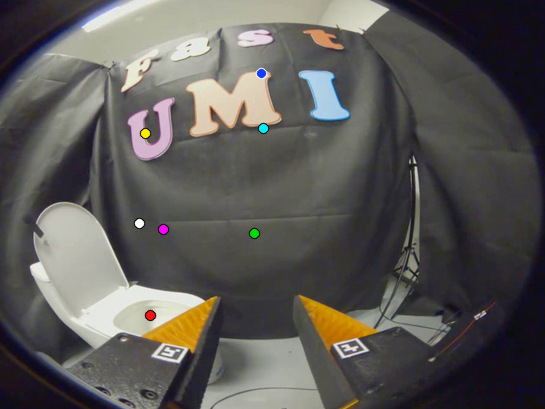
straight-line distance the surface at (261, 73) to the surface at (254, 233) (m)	0.798
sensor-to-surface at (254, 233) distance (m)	0.699
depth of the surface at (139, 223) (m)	0.717
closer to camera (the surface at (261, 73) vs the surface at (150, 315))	surface at (150, 315)
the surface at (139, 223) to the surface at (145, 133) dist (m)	0.476
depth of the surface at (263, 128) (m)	0.684
